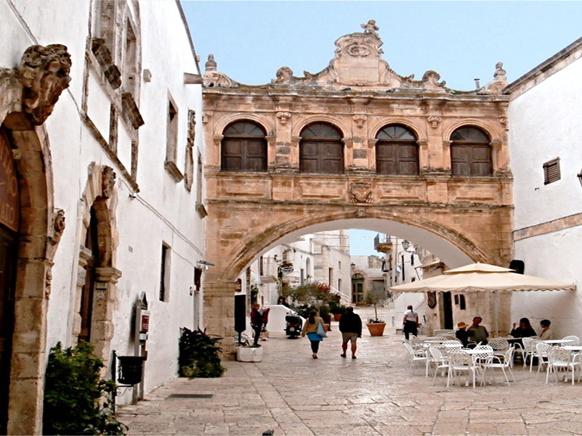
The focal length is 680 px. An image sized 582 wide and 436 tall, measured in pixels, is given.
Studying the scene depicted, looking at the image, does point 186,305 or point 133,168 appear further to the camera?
point 186,305

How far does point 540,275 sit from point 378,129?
518 cm

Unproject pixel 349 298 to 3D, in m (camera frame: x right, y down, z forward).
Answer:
(4.50, 6.24, 52.39)

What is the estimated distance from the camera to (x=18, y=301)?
4.85 metres

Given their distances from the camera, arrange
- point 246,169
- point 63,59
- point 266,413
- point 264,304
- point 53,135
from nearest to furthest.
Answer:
point 63,59
point 53,135
point 266,413
point 246,169
point 264,304

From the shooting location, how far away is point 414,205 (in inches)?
643

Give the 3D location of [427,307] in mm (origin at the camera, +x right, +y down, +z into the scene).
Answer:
(4795, 3136, 23695)

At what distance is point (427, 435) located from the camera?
5.64m

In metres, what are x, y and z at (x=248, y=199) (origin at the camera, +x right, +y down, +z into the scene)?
(-1.00, -0.45, 16.19)

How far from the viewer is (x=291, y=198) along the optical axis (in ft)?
53.4

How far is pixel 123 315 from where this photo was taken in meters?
7.68

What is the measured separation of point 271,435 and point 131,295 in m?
3.28

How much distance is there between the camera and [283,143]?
16.5 metres

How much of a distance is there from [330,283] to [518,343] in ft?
132

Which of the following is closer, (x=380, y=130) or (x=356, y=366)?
(x=356, y=366)

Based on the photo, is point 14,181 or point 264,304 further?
point 264,304

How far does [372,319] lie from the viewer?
1266 inches

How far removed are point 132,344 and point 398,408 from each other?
3268 mm

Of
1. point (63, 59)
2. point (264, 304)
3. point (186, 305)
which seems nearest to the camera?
point (63, 59)

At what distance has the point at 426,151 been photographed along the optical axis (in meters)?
16.6

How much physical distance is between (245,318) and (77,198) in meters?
10.2

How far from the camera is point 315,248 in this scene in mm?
51880

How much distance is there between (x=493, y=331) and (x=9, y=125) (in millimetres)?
14246
